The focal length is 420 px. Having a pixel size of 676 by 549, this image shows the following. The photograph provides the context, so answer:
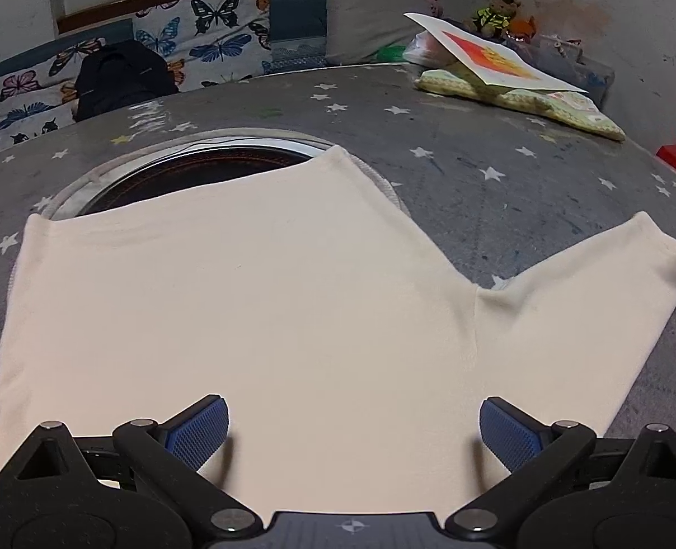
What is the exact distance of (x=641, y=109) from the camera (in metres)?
1.230

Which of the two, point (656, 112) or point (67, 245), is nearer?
point (67, 245)

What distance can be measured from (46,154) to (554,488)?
562 millimetres

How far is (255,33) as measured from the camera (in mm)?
1557

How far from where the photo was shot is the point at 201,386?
18.5 centimetres

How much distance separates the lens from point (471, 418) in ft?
0.552

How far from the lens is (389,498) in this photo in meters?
0.141

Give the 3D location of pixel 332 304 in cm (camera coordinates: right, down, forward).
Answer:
(-0.3, 1.6, 22.8)

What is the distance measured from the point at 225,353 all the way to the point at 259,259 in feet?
0.244

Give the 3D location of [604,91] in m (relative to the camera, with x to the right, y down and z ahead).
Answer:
(1.054, -0.757, 1.304)

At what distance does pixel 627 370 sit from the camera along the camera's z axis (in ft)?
0.630

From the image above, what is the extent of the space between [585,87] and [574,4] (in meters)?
0.464

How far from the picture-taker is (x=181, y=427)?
0.102 meters

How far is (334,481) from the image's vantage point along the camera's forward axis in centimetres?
14.8

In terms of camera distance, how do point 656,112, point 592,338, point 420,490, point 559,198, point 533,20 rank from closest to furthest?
point 420,490 → point 592,338 → point 559,198 → point 656,112 → point 533,20

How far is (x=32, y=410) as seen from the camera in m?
0.162

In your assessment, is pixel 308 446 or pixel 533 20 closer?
pixel 308 446

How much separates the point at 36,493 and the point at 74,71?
1.809 metres

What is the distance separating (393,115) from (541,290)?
0.301 m

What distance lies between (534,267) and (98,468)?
248 millimetres

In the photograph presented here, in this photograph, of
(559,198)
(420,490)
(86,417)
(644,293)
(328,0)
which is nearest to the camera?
(420,490)

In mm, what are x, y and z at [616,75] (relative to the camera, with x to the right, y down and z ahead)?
(1116, -835, 1268)

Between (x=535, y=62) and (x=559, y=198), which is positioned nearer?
(x=559, y=198)
